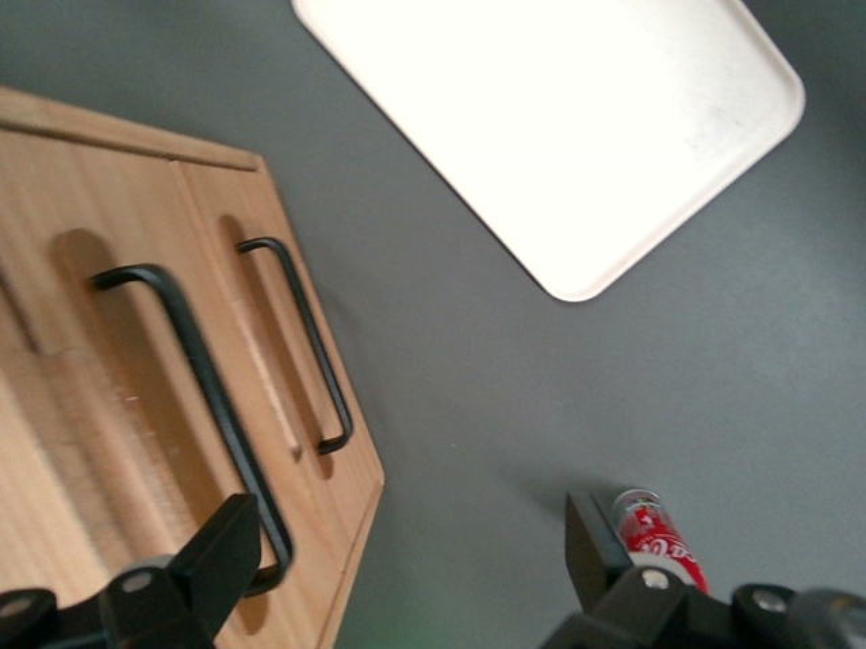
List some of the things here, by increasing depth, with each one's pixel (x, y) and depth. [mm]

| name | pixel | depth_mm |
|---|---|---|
| wooden cabinet | [114, 454] | 207 |
| white tray | [582, 133] | 457 |
| red soda can | [646, 527] | 491 |

